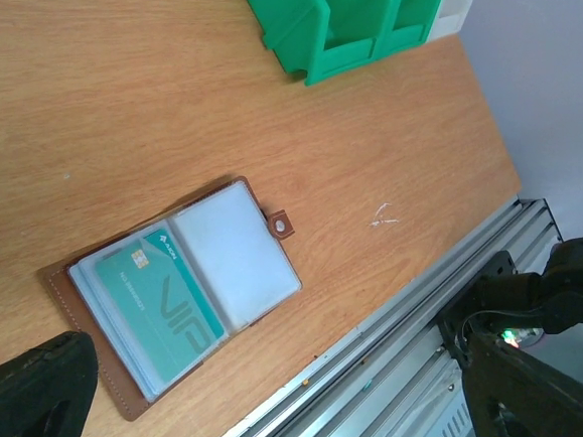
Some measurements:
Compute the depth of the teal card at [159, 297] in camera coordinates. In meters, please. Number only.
0.25
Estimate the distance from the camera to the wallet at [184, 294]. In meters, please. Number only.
0.26
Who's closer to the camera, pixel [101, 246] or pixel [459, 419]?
pixel [101, 246]
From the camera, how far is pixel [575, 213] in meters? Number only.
0.67
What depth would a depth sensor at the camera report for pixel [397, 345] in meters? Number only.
0.39
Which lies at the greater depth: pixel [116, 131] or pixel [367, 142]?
pixel [367, 142]
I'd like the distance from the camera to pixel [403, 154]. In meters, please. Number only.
0.48
